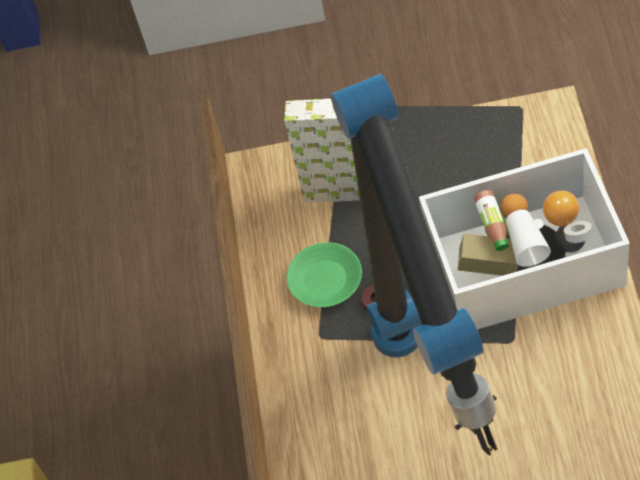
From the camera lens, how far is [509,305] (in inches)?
131.07

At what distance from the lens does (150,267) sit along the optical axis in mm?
4649

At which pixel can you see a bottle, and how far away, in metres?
(491, 219), 3.336 metres

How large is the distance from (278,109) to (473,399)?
2.38m

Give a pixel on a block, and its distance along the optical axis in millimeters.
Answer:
(485, 256), 3341 millimeters

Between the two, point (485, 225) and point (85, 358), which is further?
point (85, 358)

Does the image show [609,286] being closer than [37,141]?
Yes

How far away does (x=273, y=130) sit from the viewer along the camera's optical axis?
4870 mm

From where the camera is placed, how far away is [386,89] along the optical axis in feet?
8.52

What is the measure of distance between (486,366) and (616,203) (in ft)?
4.54

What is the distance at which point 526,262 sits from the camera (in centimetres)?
332.8

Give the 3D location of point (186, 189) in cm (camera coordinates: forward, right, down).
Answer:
(478.9, -41.0, -15.5)

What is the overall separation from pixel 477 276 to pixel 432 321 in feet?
2.96

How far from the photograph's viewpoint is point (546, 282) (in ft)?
10.80

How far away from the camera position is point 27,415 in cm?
442.7

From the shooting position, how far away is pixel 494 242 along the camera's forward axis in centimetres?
333.0

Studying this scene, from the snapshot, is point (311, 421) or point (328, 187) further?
point (328, 187)

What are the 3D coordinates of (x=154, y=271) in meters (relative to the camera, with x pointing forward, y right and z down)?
(4.639, -0.493, 0.094)

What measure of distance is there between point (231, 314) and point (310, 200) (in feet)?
1.54
